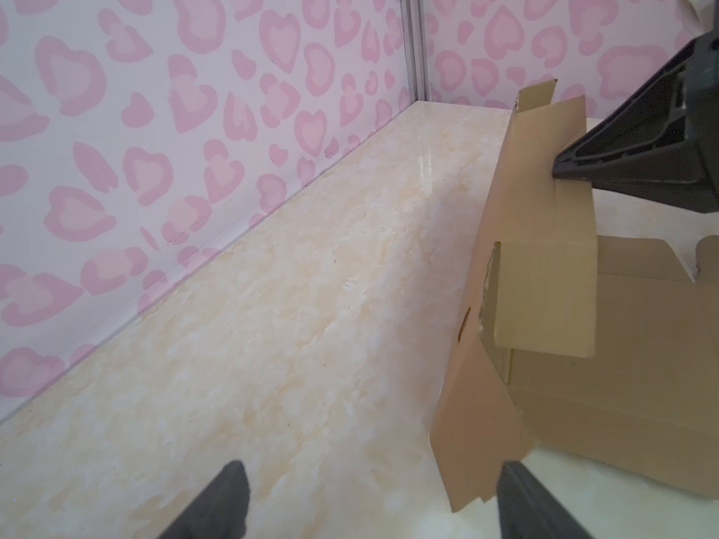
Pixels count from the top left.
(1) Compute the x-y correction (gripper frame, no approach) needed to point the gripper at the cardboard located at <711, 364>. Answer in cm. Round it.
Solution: 26 to the right, then 8 down
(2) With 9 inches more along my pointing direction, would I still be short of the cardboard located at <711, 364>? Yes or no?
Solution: no
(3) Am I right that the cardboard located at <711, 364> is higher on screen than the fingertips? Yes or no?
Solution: yes
